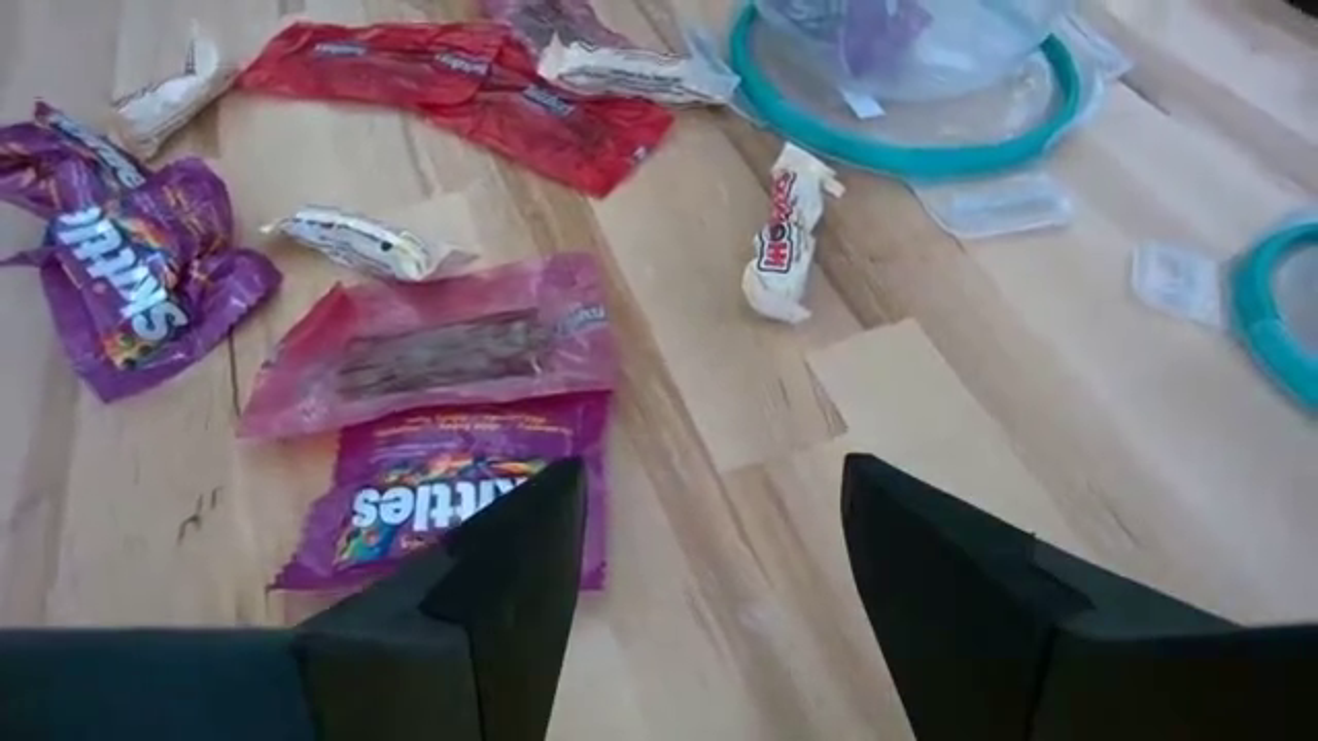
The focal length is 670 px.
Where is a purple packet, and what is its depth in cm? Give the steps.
Pixel: (153, 285)
Endpoints: (100, 203), (201, 355)
Apparent span = √((201 - 100)² + (355 - 203)²) = 182 px
True span ≈ 5.4 cm
Distance from the camera = focal length · true span / apparent span = 670 · 5.4 / 182 = 19.9 cm
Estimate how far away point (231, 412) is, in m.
0.203
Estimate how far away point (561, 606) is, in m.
0.088
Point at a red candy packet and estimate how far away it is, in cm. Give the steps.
Pixel: (482, 338)
Endpoints: (259, 368), (603, 318)
Apparent span = √((603 - 259)² + (368 - 318)²) = 348 px
True span ≈ 10.7 cm
Distance from the camera = focal length · true span / apparent span = 670 · 10.7 / 348 = 20.6 cm
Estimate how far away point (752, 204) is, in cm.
26.0
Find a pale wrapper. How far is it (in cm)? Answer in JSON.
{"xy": [775, 276], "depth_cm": 22.2}
